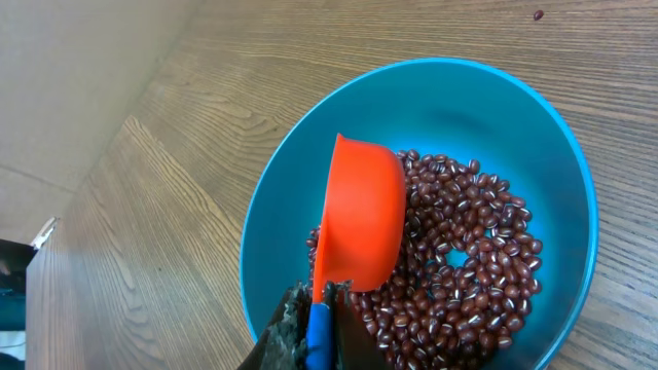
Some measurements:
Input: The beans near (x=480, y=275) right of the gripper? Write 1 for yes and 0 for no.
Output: 1
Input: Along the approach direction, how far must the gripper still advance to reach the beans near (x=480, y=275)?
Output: 59 millimetres
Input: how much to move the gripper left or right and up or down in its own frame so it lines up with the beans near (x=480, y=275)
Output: right 76 millimetres and down 39 millimetres
